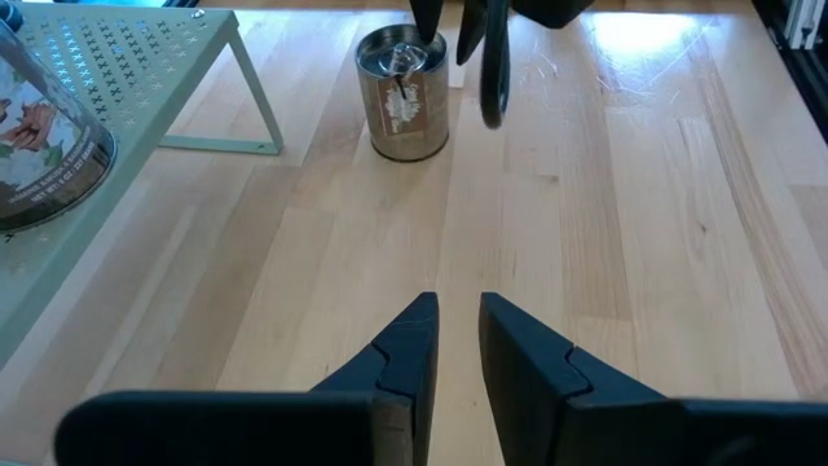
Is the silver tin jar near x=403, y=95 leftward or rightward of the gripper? left
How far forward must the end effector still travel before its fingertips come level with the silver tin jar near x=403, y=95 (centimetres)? 24.1 cm
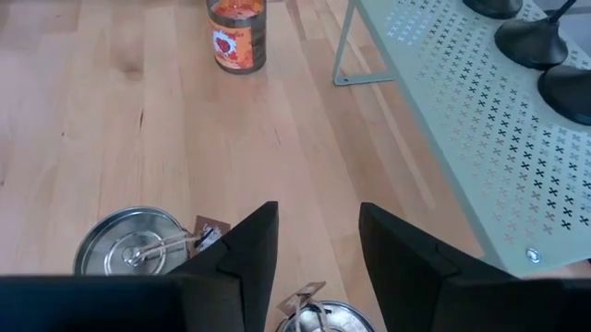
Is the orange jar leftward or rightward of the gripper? left
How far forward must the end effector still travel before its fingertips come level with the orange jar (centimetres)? 31.6 cm
